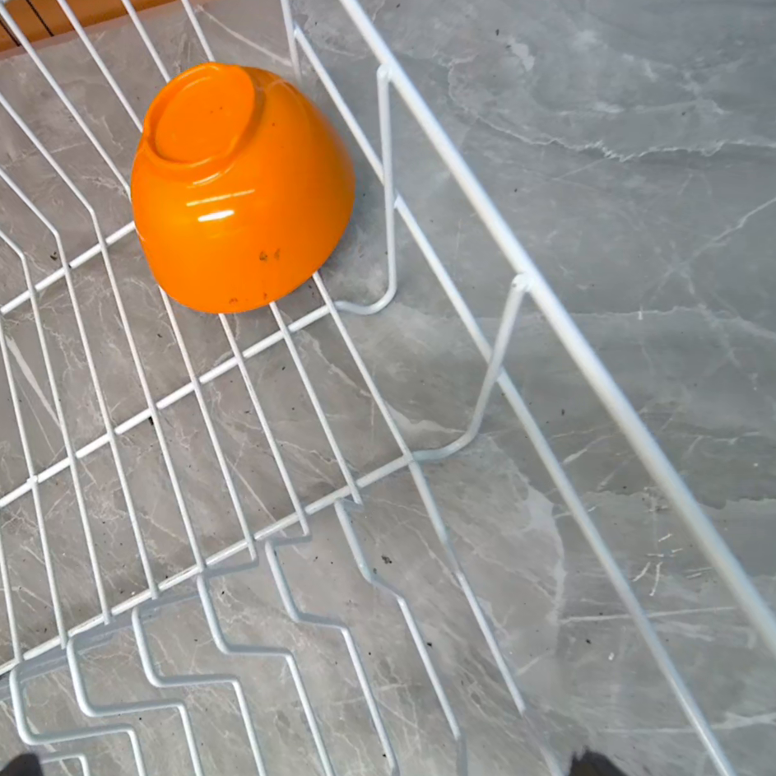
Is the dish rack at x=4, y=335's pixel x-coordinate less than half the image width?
Yes
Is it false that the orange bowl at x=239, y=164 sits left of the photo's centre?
No
